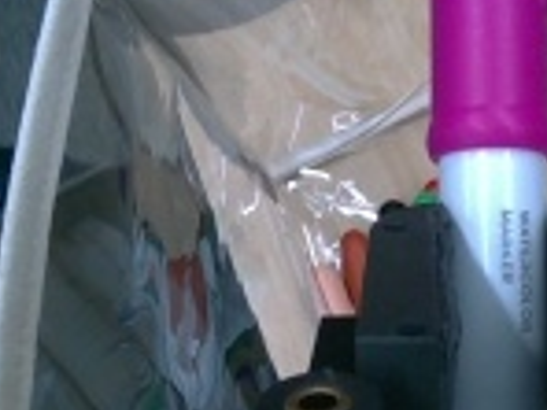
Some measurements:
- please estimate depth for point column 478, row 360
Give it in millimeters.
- Roughly 99 millimeters.
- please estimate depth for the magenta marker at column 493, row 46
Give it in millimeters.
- Roughly 109 millimeters.
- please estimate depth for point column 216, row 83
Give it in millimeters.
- Roughly 404 millimeters.
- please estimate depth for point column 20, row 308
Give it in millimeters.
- Roughly 166 millimeters.
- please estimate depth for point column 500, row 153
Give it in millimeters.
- Roughly 106 millimeters.
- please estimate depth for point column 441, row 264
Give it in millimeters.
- Roughly 91 millimeters.
